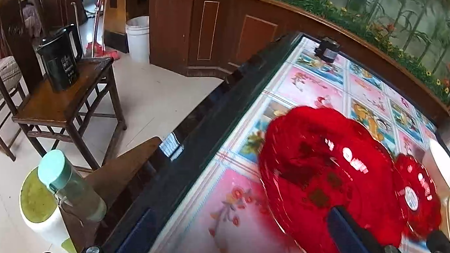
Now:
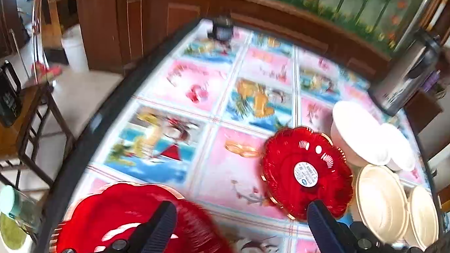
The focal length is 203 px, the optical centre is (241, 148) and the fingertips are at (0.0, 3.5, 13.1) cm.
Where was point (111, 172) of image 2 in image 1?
[247, 164]
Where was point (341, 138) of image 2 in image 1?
[438, 170]
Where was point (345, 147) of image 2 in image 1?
[437, 180]
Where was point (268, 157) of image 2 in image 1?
[395, 175]
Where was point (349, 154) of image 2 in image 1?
[438, 185]
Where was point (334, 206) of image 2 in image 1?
[426, 229]
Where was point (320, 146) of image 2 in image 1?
[421, 176]
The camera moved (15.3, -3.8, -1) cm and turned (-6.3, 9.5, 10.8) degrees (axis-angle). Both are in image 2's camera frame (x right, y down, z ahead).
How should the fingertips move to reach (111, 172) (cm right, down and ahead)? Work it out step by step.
Same point in image 1: (247, 164)
Lens distortion: too large to triangulate
Estimated depth ≈ 23.9 cm
Right of the camera ≈ -18.2 cm
Down from the camera ≈ 3.4 cm
From the fingertips = (right, down, depth) - fingertips = (-18.2, 3.4, 23.9) - (0.0, 3.5, 13.1) = (-18.2, -0.1, 10.8) cm
Would the fingertips close on that exact spot? no
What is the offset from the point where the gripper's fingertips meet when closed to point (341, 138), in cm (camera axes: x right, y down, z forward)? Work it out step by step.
Same point in image 1: (438, 170)
Lens distortion: too large to triangulate
Estimated depth ≈ 30.7 cm
Right of the camera ≈ 16.7 cm
Down from the camera ≈ -1.8 cm
From the fingertips = (right, down, depth) - fingertips = (16.7, -1.8, 30.7) - (0.0, 3.5, 13.1) = (16.7, -5.3, 17.6) cm
Would the fingertips close on that exact spot? no
